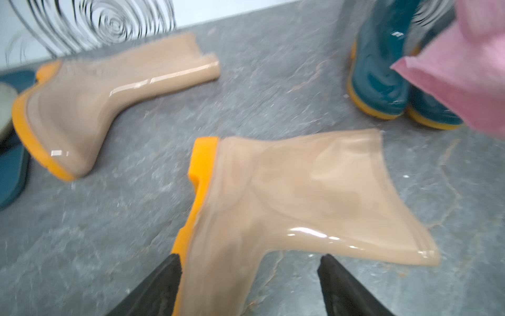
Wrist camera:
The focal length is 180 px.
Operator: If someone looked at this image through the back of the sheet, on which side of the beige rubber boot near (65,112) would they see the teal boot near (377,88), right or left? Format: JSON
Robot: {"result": "left"}
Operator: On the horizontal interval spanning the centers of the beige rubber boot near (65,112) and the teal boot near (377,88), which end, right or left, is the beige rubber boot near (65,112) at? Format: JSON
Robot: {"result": "left"}
